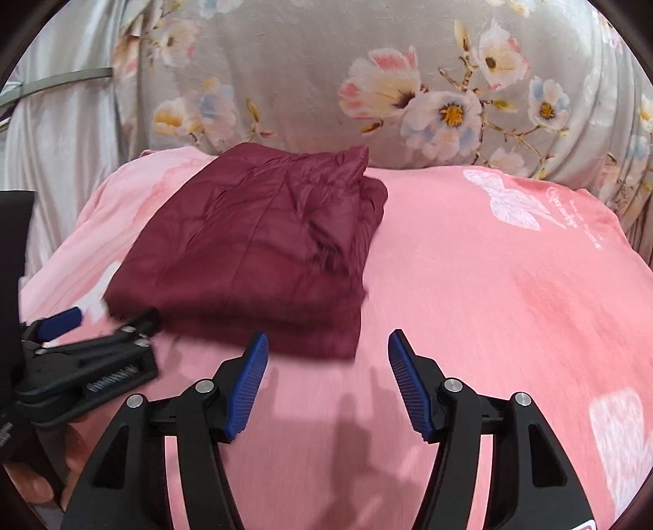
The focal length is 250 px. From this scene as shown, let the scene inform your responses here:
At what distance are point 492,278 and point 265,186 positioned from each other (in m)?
0.250

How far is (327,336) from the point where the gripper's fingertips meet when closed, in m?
0.027

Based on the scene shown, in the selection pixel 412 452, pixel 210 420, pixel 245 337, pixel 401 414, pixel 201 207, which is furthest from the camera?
pixel 201 207

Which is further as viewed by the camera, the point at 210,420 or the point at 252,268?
the point at 252,268

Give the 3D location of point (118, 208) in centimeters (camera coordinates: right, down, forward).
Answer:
(-47.4, -14.5, 40.9)

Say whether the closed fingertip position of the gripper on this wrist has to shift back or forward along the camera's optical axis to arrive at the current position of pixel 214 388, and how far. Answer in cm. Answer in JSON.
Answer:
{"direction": "back", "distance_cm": 5.8}

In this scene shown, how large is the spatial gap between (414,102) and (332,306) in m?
0.514

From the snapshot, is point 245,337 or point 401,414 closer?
point 401,414

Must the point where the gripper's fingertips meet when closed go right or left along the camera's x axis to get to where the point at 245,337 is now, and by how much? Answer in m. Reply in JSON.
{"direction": "left", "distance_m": 0.059}

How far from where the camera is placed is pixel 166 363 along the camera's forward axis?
0.525 feet

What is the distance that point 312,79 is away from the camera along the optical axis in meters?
0.423

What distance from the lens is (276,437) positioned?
0.403 ft

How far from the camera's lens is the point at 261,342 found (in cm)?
11.1

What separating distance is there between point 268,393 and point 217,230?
128 mm

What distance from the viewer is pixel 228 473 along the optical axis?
10.1 centimetres

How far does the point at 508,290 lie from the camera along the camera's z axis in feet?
0.700

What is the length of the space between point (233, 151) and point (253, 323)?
0.275 m

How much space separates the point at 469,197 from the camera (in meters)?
0.404

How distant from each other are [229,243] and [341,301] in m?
0.089

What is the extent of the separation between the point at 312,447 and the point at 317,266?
0.110m

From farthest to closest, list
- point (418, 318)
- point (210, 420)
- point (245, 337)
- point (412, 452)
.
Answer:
point (418, 318) > point (245, 337) > point (412, 452) > point (210, 420)

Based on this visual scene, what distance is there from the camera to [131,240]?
0.339 meters

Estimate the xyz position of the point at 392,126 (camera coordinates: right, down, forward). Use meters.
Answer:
(0.144, -0.329, 0.485)

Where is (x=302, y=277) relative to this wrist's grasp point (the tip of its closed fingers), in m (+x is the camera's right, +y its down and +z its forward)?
(-0.017, -0.034, 0.021)

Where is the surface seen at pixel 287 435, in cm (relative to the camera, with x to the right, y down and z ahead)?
(-2.4, 9.5, 12.4)

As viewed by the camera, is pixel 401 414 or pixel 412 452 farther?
pixel 401 414

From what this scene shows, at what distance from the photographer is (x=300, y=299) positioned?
146 mm
